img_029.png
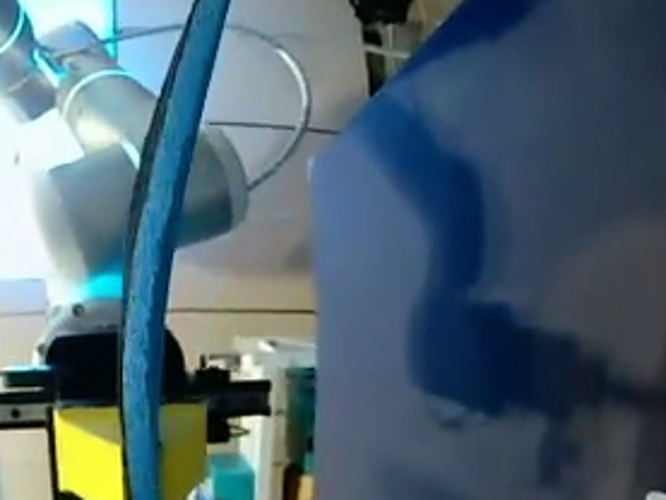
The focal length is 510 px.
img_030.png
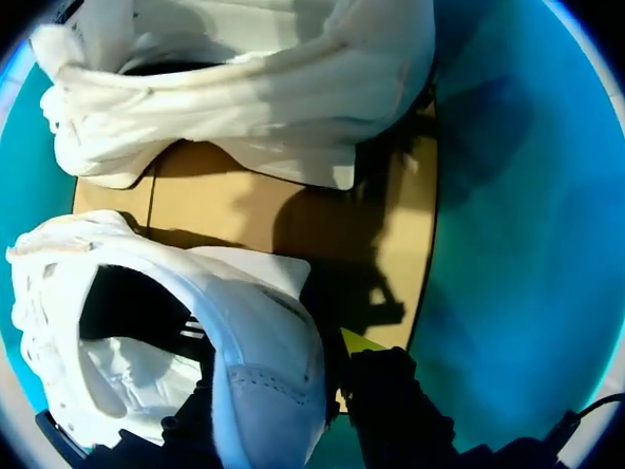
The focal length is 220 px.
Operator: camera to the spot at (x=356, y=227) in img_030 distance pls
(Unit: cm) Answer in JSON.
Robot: {"value_cm": 13.9}
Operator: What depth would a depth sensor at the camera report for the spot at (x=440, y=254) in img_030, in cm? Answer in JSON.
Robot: {"value_cm": 12.7}
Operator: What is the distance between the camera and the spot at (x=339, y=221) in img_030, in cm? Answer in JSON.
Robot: {"value_cm": 13.9}
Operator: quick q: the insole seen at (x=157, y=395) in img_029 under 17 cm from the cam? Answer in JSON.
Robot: {"value": true}
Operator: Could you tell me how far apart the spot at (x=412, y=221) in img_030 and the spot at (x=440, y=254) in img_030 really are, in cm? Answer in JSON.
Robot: {"value_cm": 2.9}
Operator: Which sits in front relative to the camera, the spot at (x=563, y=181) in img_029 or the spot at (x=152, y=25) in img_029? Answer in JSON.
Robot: {"value": "spot at (x=563, y=181) in img_029"}
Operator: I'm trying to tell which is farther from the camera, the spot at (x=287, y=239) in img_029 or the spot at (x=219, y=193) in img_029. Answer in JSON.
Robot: {"value": "spot at (x=287, y=239) in img_029"}
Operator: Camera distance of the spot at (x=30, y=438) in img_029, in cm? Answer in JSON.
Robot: {"value_cm": 192.4}
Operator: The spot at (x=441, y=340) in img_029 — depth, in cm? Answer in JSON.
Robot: {"value_cm": 55.2}
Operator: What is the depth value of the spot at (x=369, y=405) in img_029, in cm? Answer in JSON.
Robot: {"value_cm": 71.9}
